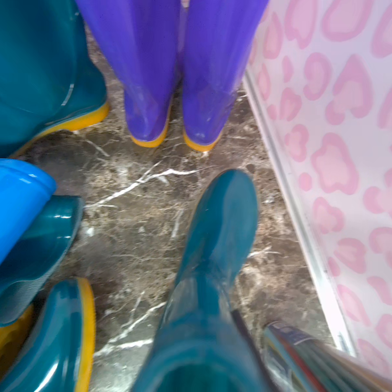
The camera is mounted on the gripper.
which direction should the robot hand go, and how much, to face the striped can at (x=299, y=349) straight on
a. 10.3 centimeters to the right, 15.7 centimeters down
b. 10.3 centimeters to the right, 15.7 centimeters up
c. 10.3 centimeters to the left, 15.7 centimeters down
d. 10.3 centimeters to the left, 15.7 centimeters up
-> a
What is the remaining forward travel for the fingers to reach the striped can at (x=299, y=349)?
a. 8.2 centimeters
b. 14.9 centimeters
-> a
